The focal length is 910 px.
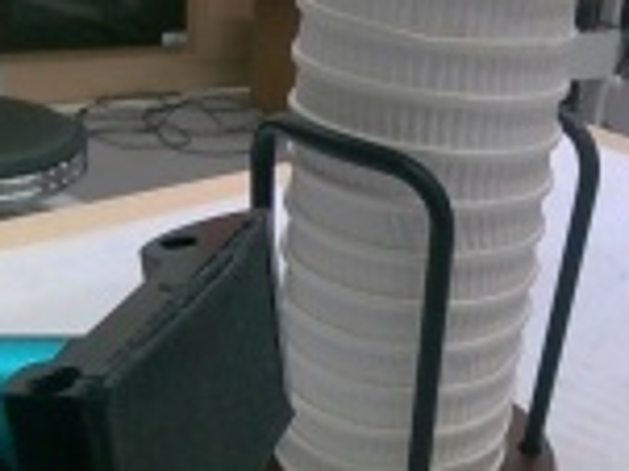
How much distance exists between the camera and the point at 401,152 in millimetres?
226

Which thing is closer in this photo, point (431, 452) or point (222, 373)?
point (222, 373)

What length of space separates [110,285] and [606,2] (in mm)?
2887

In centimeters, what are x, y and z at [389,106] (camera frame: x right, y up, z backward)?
(1.9, 3.2, -23.0)

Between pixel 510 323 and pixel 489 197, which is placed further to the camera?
pixel 510 323

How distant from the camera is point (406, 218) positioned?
0.237 meters

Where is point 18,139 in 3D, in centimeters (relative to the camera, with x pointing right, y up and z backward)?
(-35.2, 11.8, -124.9)

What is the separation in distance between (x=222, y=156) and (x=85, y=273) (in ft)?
6.911

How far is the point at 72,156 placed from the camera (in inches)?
49.39

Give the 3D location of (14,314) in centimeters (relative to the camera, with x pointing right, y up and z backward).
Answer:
(-11.7, -3.3, -40.9)

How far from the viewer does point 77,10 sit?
275.0cm

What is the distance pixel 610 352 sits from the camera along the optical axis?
1.300 ft

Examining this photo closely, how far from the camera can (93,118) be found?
2.744 metres

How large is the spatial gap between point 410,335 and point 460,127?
0.060m

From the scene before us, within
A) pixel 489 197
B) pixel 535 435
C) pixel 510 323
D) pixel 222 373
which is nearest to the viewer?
pixel 222 373

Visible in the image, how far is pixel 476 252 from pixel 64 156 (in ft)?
3.483

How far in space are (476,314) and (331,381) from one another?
0.153 feet

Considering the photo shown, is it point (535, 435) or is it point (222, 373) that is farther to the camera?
point (535, 435)

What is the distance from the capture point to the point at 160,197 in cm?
53.7

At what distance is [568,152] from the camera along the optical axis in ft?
2.231

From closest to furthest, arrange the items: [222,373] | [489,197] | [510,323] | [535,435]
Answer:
[222,373], [489,197], [510,323], [535,435]

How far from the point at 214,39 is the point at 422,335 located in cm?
286.6

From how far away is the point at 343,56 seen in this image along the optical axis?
235mm
